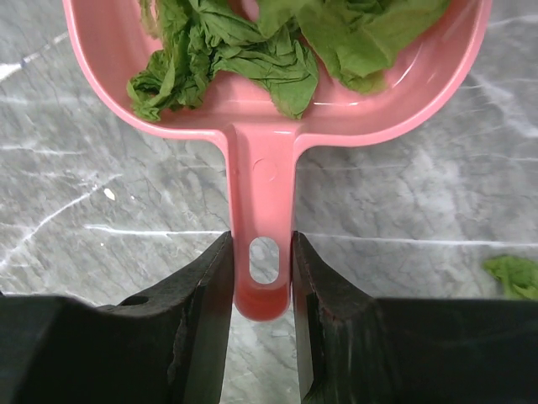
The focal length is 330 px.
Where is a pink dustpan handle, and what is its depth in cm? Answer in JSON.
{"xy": [261, 157], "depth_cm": 12.8}
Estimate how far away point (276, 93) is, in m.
0.130
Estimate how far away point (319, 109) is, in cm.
14.0
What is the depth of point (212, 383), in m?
0.090
